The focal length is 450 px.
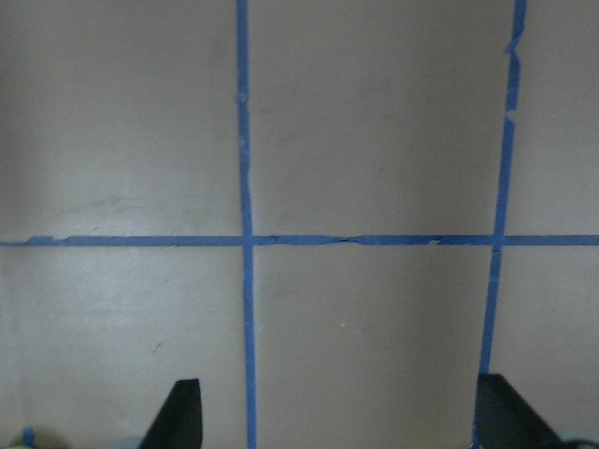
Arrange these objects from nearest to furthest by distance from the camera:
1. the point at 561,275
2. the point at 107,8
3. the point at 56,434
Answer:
the point at 107,8, the point at 561,275, the point at 56,434

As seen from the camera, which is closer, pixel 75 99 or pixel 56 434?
pixel 75 99

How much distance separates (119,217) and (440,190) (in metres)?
0.305

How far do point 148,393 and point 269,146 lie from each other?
0.949 ft

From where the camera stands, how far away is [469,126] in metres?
0.401

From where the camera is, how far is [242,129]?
16.11 inches

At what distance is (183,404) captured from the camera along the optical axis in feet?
0.421

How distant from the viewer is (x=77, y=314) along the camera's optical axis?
45.8 cm

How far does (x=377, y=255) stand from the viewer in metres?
0.432

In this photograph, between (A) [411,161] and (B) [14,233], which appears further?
(B) [14,233]

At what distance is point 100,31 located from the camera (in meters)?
0.394

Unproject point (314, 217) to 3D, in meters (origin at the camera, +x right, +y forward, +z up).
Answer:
(0.014, 0.426, 0.006)

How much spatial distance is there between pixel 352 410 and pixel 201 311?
0.189 metres

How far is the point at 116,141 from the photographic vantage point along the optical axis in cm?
41.6

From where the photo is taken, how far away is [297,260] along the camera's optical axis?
1.431 ft

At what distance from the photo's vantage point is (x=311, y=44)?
390 millimetres

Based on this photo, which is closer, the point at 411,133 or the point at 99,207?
the point at 411,133

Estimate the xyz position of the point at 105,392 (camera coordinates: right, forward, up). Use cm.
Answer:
(-20.4, 47.8, -17.7)

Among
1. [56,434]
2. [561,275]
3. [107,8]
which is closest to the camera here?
[107,8]

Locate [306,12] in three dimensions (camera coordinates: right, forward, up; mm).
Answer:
(6, 384, 182)

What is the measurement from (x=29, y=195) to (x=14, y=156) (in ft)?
0.125

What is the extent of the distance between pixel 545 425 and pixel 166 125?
37.7 centimetres

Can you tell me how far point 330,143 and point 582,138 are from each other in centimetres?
22.7
